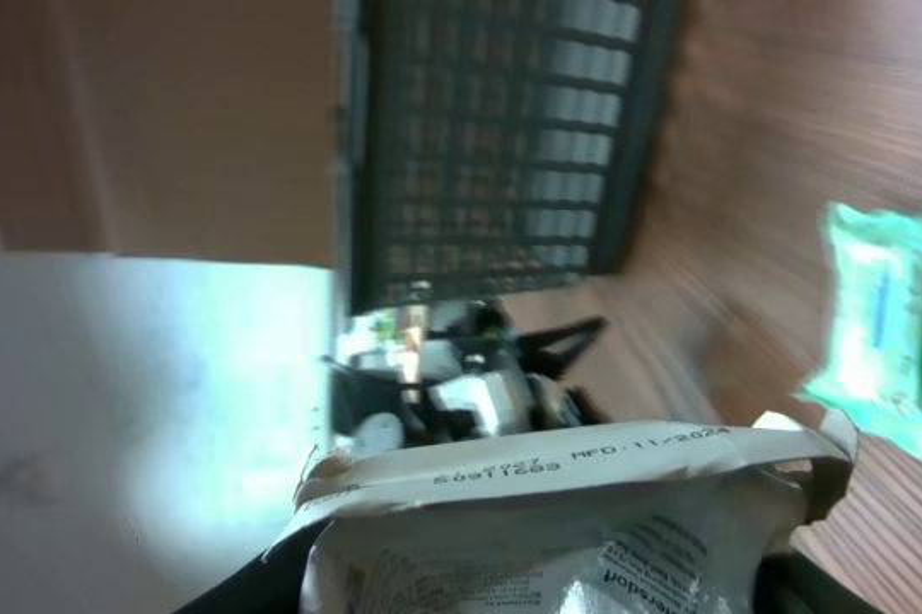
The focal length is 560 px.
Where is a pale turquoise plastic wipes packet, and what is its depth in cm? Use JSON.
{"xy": [905, 256], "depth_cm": 25.9}
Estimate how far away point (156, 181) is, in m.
0.781
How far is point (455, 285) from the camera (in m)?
0.518
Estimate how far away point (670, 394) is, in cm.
49.6
